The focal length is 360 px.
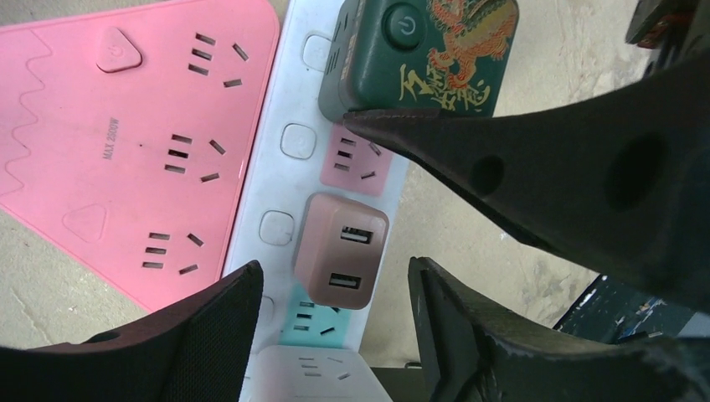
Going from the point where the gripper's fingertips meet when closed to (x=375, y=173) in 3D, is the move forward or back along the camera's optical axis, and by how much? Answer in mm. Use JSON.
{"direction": "forward", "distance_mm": 34}

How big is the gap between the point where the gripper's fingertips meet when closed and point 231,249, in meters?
0.055

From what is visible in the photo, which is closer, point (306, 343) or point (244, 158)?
point (244, 158)

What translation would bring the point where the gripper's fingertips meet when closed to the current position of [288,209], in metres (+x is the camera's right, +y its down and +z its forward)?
(-0.026, -0.022, 0.022)

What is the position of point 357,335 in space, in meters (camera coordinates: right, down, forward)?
(-0.002, 0.070, 0.192)

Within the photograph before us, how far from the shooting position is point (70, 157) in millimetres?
130

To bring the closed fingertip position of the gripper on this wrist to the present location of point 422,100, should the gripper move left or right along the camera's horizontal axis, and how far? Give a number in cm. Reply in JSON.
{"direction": "right", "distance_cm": 2.9}

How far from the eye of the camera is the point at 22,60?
0.390 ft

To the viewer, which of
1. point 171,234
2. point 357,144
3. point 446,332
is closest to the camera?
point 446,332

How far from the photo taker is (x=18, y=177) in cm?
12.4

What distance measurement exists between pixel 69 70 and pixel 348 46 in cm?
9.9

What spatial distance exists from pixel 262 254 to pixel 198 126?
6.3 centimetres

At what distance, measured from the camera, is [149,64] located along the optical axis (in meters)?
0.137

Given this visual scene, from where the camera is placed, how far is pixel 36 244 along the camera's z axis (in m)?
0.163

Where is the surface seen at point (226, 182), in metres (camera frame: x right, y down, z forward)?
(-0.060, -0.009, 0.160)

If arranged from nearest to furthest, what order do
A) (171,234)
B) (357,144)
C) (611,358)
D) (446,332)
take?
(611,358) → (446,332) → (171,234) → (357,144)

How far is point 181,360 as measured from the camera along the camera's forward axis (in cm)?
6.7

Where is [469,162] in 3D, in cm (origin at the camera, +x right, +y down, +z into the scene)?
(2.1, -0.8, 7.1)

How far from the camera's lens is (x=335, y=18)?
164mm

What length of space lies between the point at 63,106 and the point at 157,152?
33 mm

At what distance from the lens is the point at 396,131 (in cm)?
9.8

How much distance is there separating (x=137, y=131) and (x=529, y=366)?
15.2cm

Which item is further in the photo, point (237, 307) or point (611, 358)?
point (237, 307)

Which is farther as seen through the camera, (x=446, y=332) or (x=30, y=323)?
(x=30, y=323)

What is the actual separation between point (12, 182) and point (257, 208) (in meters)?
0.085

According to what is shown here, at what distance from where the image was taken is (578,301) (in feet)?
0.950

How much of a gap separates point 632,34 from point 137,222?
0.186 meters
